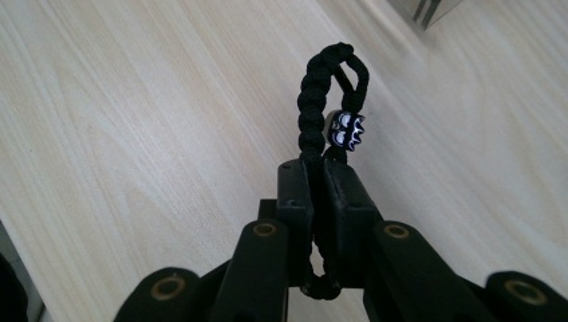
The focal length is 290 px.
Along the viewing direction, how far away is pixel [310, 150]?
Approximately 0.088 metres.

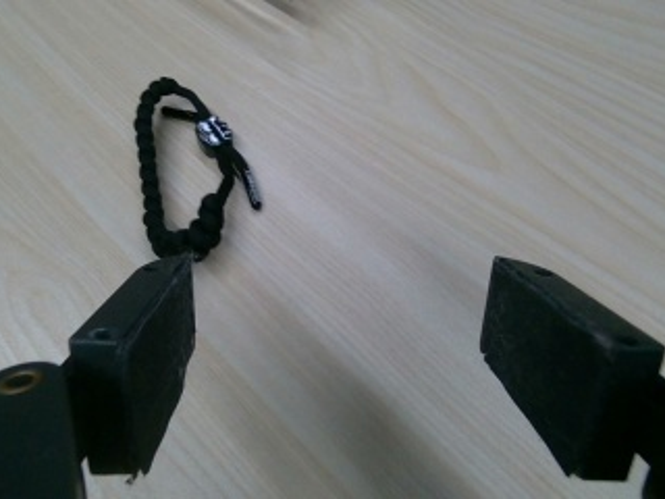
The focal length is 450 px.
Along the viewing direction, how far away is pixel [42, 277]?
Approximately 0.164 metres.

